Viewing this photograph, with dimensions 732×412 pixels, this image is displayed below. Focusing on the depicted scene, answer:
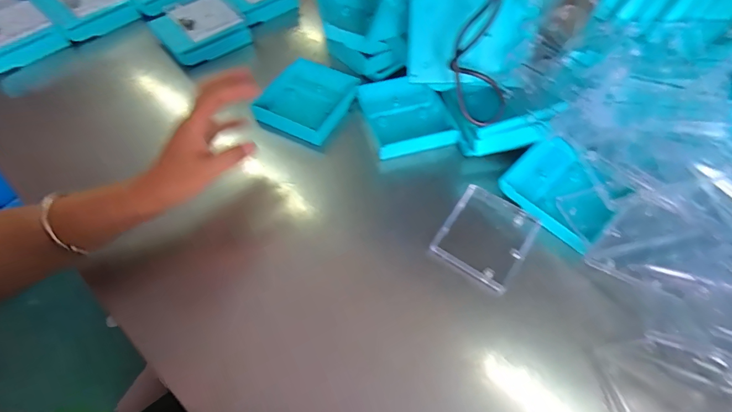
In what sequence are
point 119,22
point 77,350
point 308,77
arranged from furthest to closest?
point 119,22
point 308,77
point 77,350

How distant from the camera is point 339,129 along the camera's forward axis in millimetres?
497

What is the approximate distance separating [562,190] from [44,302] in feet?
1.819

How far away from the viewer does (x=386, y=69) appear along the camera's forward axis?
53.6cm

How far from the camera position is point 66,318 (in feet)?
1.264

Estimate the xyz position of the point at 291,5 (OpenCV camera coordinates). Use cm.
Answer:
(-12.6, -33.5, 63.8)

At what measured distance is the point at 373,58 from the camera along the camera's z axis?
0.521 metres

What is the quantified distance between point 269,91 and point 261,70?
0.152m

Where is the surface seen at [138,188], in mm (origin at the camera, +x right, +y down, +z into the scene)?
(-206, -16, 344)

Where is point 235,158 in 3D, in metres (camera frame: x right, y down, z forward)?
(-0.125, -0.046, 0.366)

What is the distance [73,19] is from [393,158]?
532 millimetres

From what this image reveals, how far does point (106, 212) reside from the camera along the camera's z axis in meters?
0.347

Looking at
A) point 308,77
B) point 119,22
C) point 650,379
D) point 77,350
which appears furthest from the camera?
point 119,22

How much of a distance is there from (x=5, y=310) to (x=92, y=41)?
1.458ft

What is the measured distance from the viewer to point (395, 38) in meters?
0.502

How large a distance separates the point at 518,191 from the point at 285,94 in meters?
0.326

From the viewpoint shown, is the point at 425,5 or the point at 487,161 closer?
the point at 425,5

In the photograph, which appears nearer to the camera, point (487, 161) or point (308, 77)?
point (487, 161)

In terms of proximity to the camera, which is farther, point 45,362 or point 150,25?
point 150,25

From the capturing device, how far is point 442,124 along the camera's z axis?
1.601 ft

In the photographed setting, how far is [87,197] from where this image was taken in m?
0.347

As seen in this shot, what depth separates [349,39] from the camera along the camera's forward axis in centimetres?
50.4

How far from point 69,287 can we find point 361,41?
0.437 meters
